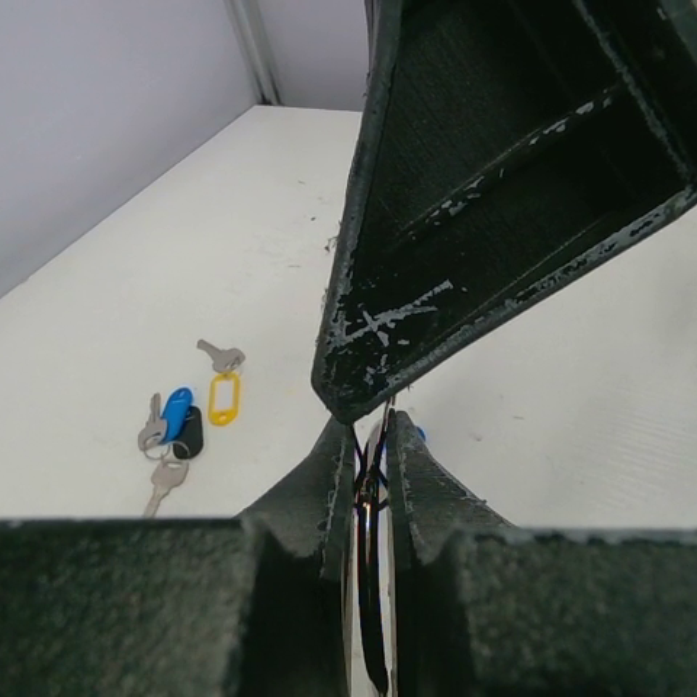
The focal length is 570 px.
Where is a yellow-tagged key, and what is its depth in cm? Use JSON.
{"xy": [221, 417], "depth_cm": 41.2}
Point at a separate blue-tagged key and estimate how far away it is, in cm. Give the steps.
Position in the image: (179, 402)
Edges: (162, 442), (185, 388)
Span in pixels = sqrt((185 - 162)^2 + (442 - 388)^2) = 59 px
Real span ≈ 4.5 cm
Distance = focal length * real span / span in pixels = 570 * 4.5 / 59 = 43.5 cm
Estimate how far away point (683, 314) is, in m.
0.398
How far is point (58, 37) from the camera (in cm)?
58.9
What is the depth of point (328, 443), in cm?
11.8
